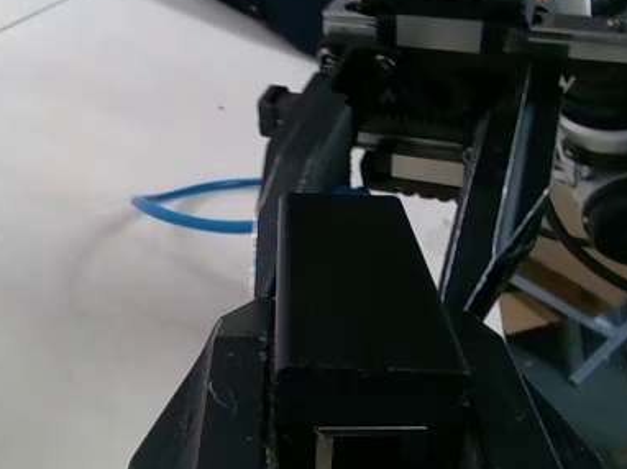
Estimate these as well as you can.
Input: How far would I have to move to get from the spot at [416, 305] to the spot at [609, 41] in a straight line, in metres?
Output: Around 0.098 metres, point to point.
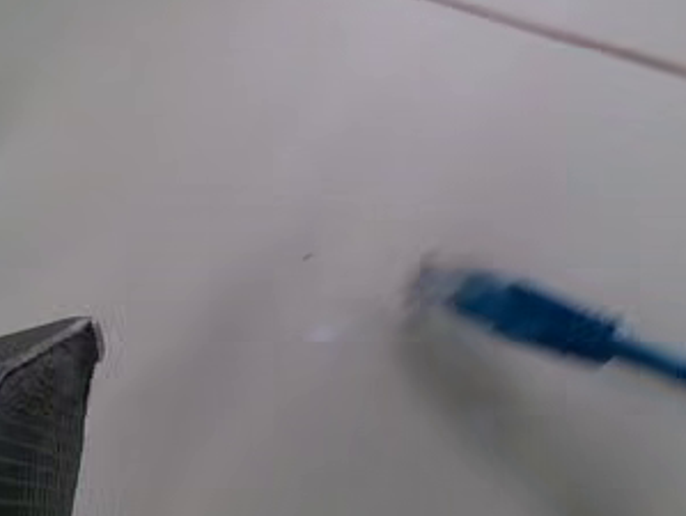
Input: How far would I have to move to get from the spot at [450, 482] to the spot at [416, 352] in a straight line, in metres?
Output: Around 0.025 metres, point to point.
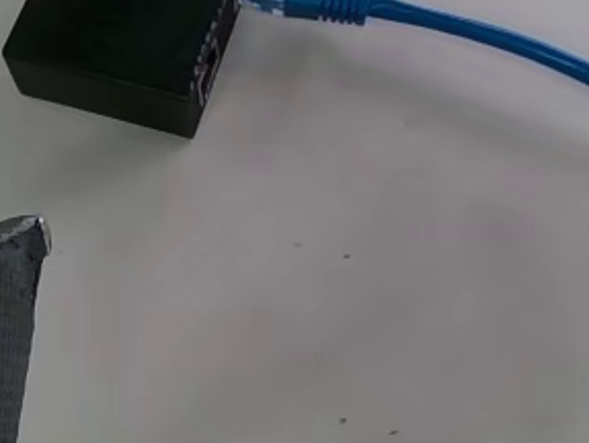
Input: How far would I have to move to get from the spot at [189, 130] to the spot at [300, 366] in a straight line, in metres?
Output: Around 0.050 metres, point to point.
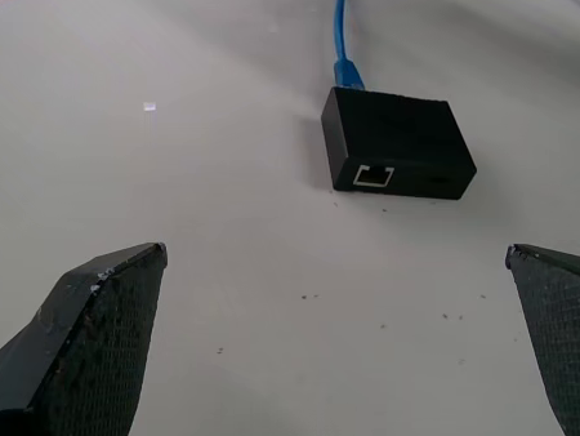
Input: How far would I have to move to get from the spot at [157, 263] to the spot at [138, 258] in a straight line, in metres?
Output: Around 0.011 metres, point to point.
